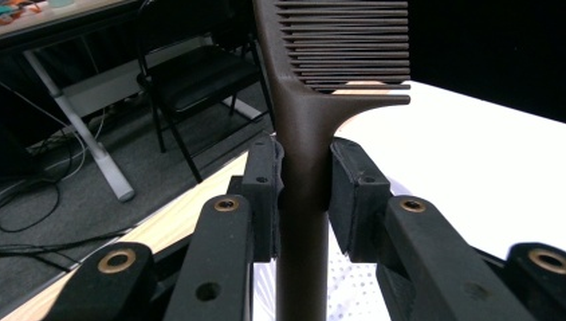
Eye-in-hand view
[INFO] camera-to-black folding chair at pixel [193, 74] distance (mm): 1134
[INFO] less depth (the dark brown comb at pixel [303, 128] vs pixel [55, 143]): dark brown comb at pixel [303, 128]
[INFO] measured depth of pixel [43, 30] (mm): 698
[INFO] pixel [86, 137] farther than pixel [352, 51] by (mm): 1283
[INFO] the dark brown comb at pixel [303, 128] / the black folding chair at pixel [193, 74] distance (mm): 1141
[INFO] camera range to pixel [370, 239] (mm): 83
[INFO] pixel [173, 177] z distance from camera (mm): 1375
